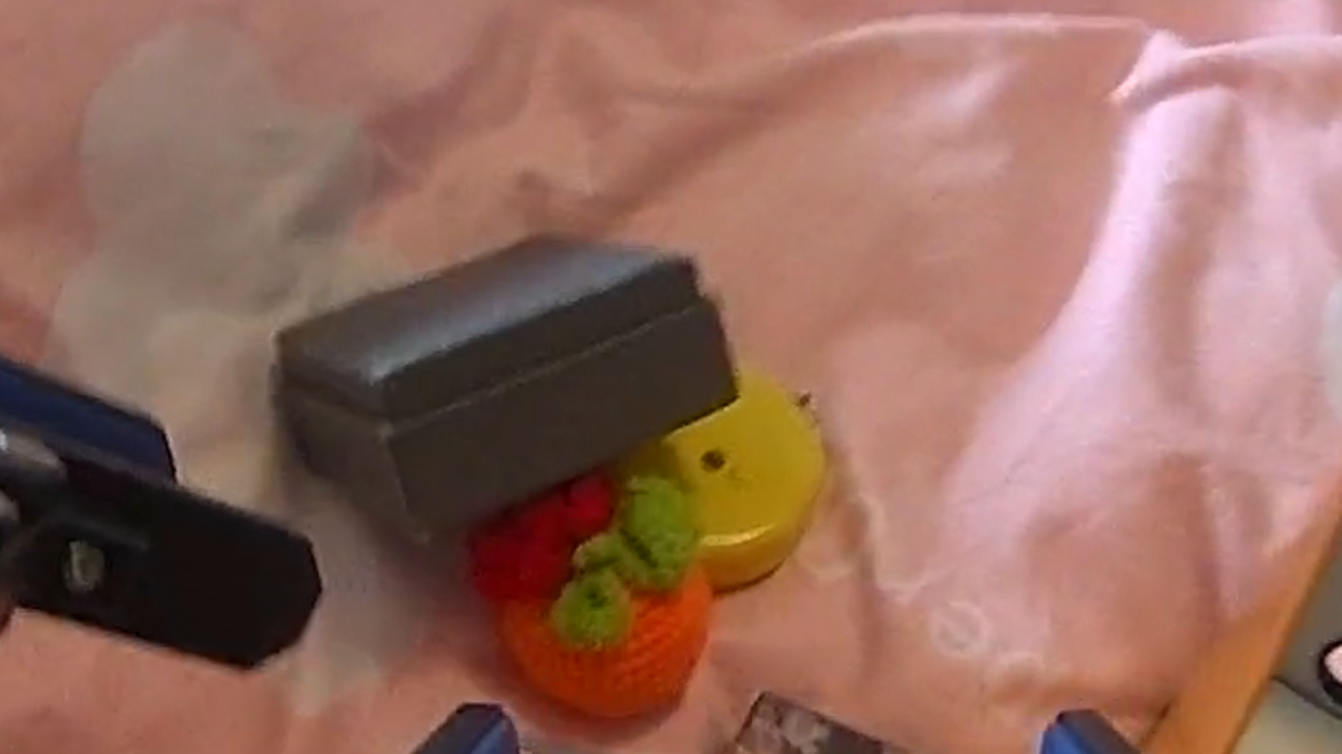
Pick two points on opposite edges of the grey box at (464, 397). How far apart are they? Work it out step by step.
Physical size: about 9.3 cm
Endpoints: (302, 463), (710, 300)
Size in pixels = sqrt((710 - 302)^2 + (463 - 300)^2) = 439 px
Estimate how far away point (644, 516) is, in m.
0.279
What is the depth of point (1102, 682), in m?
0.320
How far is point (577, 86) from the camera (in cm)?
36.9
